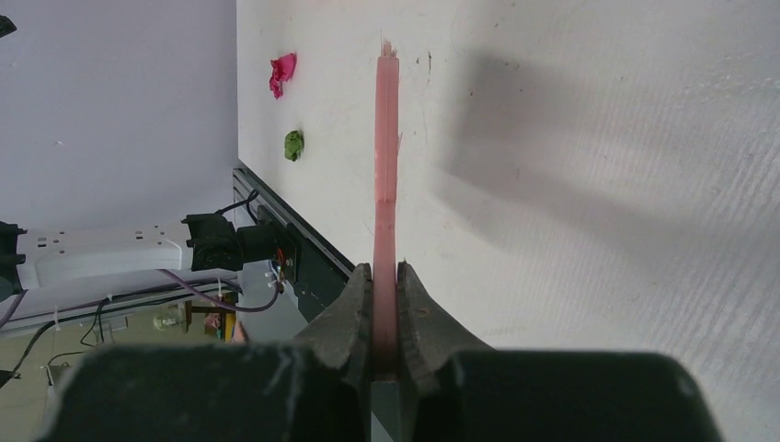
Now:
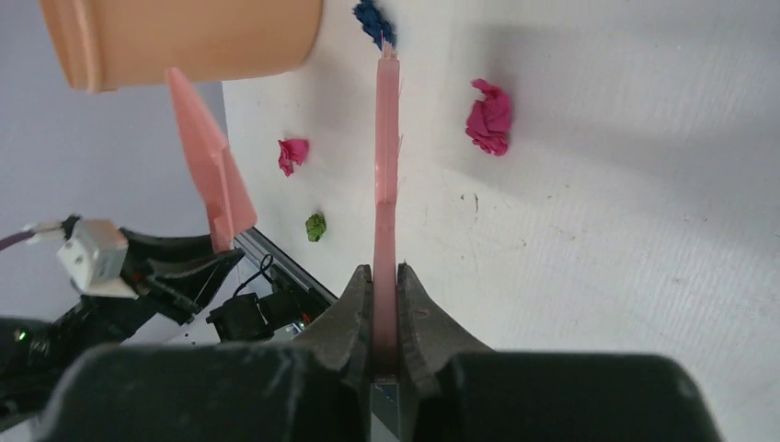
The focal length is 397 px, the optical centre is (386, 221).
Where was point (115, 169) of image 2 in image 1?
[125, 91]
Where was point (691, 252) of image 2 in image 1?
[638, 40]
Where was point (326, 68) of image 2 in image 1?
out of view
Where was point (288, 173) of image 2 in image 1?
[277, 95]
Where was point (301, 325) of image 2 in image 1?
[277, 267]
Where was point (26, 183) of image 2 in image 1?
[37, 86]
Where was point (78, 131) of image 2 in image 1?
[94, 45]
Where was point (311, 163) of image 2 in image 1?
[297, 79]
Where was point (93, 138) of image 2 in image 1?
[107, 55]
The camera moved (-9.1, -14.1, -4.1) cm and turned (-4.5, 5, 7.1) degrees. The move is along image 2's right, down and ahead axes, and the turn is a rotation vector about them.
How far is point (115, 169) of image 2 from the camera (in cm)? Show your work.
Same point in image 1: (125, 91)
Lens distortion: small
Corrected for the turn = (125, 91) rotated by (4.5, -5, -7.1) degrees = (46, 85)
Disparity in y = 85 - 169 = -84 px
Pixels from centre = 85 - 221 = -136 px
Depth = (focal length * move down - pixels from centre * move ahead) / disparity = (397 * (-14.1) - (-136) * (-4.1)) / (-84) = (-5597.7 - 557.6) / (-84) = -6155.3 / (-84) = 73.3 cm
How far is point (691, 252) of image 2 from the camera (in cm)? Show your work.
Same point in image 1: (638, 40)
Lens distortion: small
Corrected for the turn = (638, 40) rotated by (4.5, -5, -7.1) degrees = (576, -17)
Disparity in y = -17 - 252 = -269 px
Pixels from centre = -17 - 221 = -238 px
Depth = (focal length * move down - pixels from centre * move ahead) / disparity = (397 * (-14.1) - (-238) * (-4.1)) / (-269) = (-5597.7 - 975.8) / (-269) = -6573.5 / (-269) = 24.4 cm
